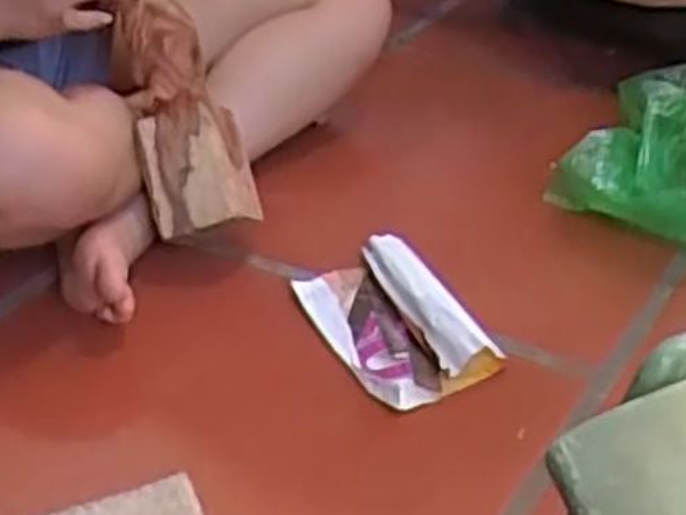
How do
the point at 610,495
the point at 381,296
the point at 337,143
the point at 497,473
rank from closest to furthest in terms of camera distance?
1. the point at 610,495
2. the point at 497,473
3. the point at 381,296
4. the point at 337,143

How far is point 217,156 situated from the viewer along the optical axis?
96.4 centimetres

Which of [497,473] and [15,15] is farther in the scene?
[15,15]

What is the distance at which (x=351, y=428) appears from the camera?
83.3 cm

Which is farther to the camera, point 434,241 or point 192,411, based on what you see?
point 434,241

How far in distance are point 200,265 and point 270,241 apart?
0.076 metres

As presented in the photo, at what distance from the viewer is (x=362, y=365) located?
0.888 meters

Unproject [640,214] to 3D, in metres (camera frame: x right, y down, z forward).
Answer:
(0.271, -0.040, 0.973)

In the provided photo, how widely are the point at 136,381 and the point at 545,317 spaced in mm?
390

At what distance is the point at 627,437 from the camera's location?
434 millimetres

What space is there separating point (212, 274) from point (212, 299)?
3.9cm

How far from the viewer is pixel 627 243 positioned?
1014 millimetres

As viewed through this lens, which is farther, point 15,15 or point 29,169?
point 15,15

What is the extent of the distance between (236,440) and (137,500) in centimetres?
10.3

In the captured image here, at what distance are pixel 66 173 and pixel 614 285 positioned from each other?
50.7cm

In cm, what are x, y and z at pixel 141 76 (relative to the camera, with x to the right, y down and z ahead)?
(-18.6, -16.8, 103.0)

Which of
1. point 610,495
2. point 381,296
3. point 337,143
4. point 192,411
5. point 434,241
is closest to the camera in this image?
point 610,495

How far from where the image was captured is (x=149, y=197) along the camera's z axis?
0.985m

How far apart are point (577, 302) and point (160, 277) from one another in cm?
39.0

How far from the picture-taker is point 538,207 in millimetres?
1044

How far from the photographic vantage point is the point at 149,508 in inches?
29.90

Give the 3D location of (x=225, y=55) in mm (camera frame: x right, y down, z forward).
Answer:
(-135, -233, 1274)

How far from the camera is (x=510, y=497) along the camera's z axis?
2.497 feet
